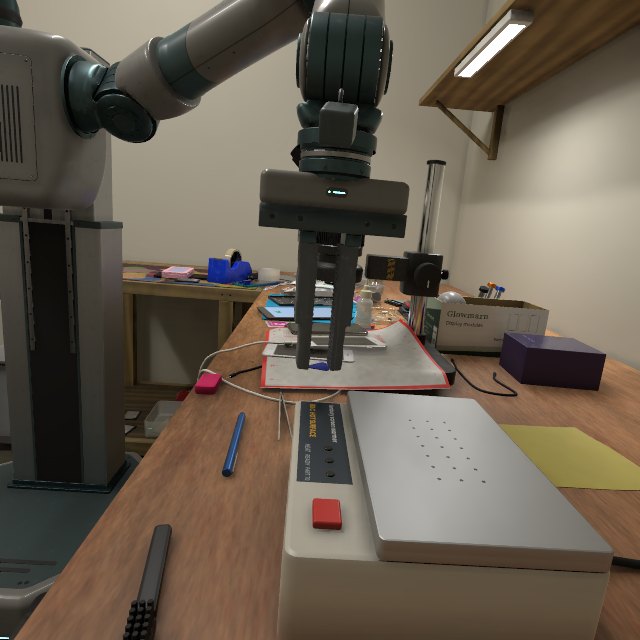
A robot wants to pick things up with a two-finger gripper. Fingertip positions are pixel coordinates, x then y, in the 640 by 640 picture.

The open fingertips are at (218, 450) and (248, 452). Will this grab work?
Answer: Yes

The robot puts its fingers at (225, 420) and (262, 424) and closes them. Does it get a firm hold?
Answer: No

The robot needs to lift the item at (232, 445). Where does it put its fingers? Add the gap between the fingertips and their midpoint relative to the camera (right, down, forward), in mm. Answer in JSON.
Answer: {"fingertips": [[219, 441], [250, 443]], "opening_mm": 30, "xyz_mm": [-84, 121, 443]}

